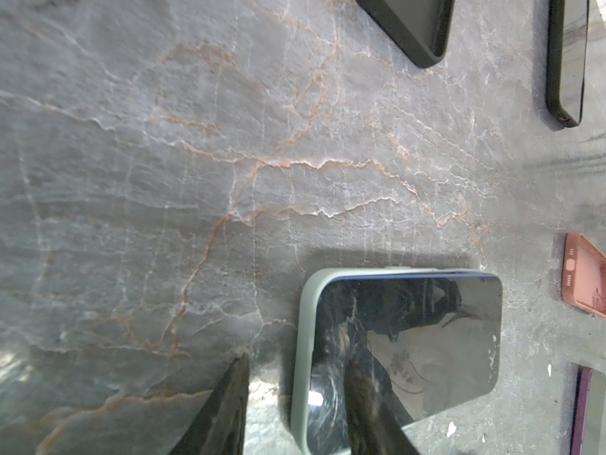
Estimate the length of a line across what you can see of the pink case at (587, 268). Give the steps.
Actual size ≈ 8.4 cm
Edges: (587, 238), (587, 311)
Size in pixels = 311 - 238 = 73 px
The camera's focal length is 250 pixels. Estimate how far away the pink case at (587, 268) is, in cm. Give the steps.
Distance from the camera = focal length × actual size / size in pixels = 250 × 8.4 / 73 = 28.8 cm
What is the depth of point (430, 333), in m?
0.14
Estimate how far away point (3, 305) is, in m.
0.07
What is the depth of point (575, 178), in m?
0.31
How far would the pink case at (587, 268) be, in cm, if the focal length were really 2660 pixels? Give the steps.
Distance from the camera = focal length × actual size / size in pixels = 2660 × 8.4 / 73 = 306.1 cm
